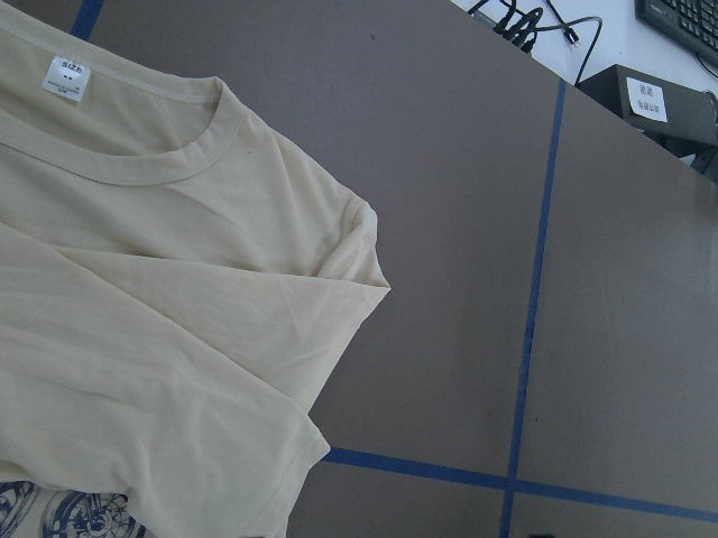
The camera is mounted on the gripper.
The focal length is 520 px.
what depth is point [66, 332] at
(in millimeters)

284 mm

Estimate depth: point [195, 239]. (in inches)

12.9 in

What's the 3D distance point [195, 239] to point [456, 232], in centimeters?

21.6 cm

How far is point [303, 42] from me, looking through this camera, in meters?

0.390 m

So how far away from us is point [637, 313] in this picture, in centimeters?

55.1 cm

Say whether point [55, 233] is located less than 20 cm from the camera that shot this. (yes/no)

no

